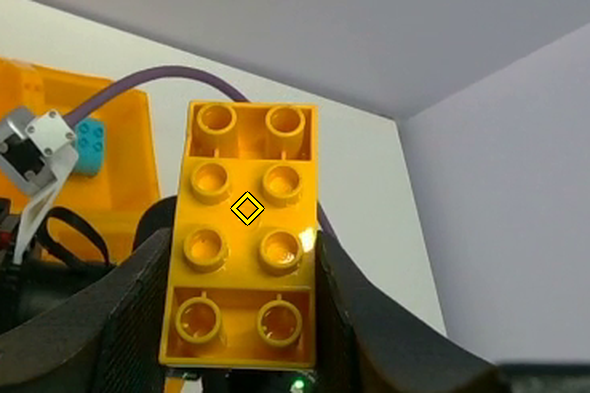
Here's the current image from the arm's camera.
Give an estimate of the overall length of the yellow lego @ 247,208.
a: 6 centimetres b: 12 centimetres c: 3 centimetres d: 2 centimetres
a: 6 centimetres
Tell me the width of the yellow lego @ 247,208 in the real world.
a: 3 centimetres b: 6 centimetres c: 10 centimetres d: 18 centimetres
a: 3 centimetres
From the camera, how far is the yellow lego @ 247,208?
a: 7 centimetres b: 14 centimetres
b: 14 centimetres
